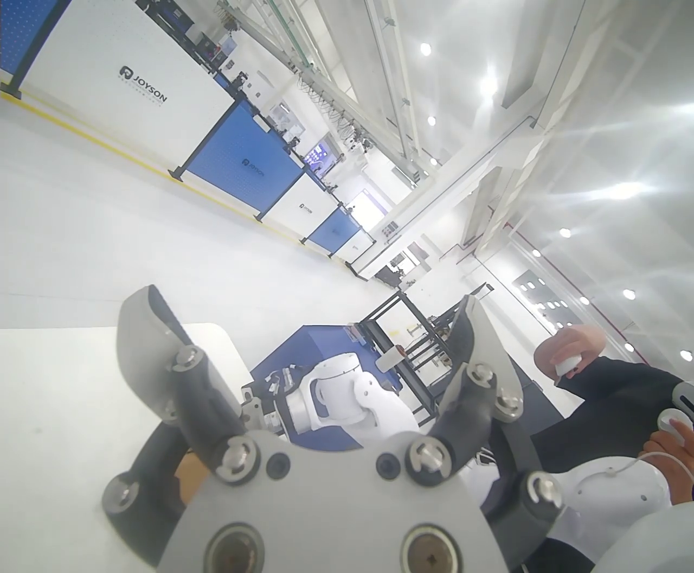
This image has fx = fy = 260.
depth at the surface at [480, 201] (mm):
5854
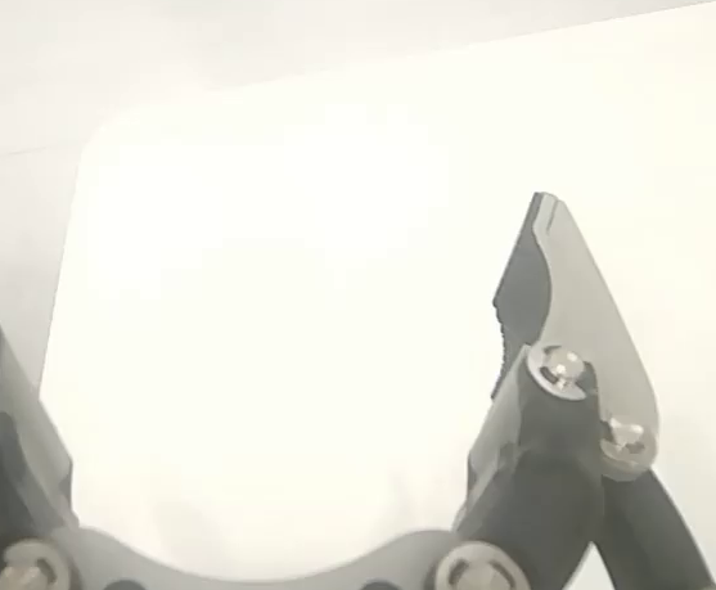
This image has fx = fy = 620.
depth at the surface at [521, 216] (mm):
387
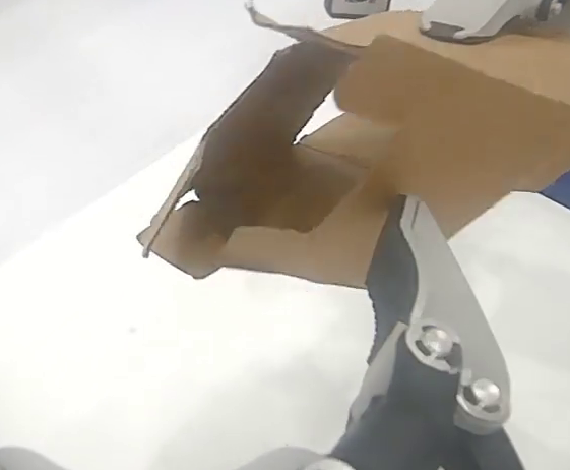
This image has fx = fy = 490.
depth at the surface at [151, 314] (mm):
528
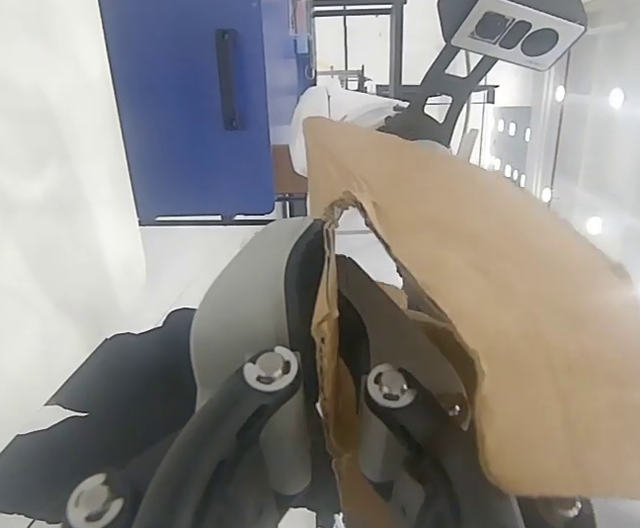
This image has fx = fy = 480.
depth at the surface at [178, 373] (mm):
896
